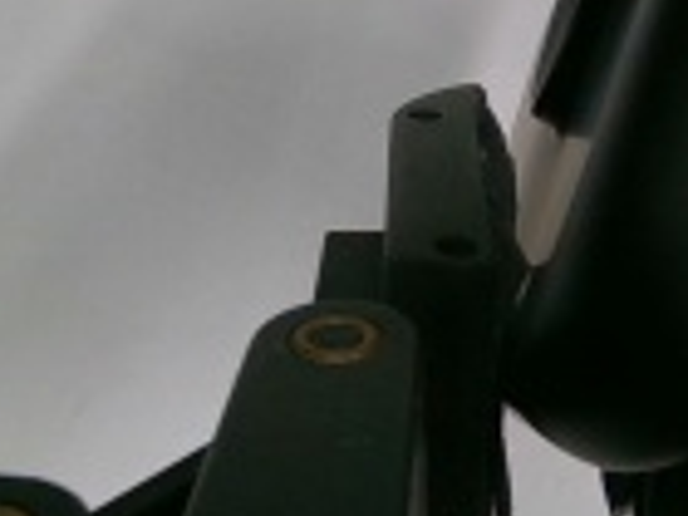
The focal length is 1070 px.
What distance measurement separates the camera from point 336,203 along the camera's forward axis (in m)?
0.244

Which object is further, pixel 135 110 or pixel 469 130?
pixel 135 110

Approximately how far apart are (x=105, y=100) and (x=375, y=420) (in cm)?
17.9

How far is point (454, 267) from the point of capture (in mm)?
86

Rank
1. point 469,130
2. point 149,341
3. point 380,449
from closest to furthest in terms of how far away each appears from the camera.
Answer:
1. point 380,449
2. point 469,130
3. point 149,341

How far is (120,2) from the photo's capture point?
23.7 cm

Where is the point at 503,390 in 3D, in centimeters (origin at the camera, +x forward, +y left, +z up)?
(8.5, -1.3, -1.1)

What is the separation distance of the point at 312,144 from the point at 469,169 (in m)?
0.145

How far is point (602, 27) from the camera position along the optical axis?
98mm

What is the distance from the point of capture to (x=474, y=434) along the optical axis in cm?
8.6

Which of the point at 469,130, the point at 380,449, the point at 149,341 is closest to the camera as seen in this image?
the point at 380,449

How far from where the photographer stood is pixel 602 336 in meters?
0.076

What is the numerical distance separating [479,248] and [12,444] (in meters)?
0.159

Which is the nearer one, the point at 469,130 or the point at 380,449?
the point at 380,449

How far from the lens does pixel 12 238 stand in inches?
8.93

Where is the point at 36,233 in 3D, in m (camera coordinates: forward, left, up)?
(0.228, 0.062, 0.005)

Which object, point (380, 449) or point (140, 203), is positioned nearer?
point (380, 449)

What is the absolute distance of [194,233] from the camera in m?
0.235

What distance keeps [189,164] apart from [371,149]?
41 millimetres

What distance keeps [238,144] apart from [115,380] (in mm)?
57

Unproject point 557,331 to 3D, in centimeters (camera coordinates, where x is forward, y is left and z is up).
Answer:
(7.8, -1.6, -0.5)

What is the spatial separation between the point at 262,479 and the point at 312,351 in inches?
0.60

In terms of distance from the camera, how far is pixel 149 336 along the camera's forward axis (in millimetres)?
231
